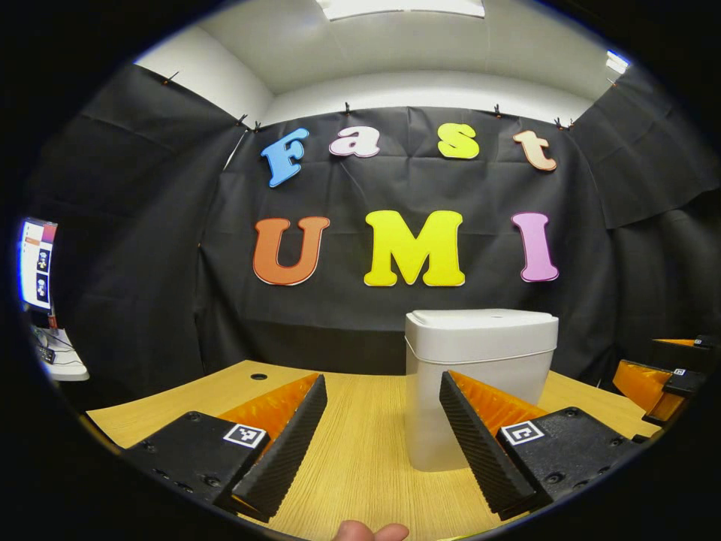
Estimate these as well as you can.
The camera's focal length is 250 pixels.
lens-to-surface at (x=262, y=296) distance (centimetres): 81.2
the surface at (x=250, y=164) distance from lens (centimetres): 91.0
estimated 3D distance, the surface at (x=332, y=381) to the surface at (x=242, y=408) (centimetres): 62.7
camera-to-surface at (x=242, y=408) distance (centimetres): 9.0
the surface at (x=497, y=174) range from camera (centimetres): 77.3
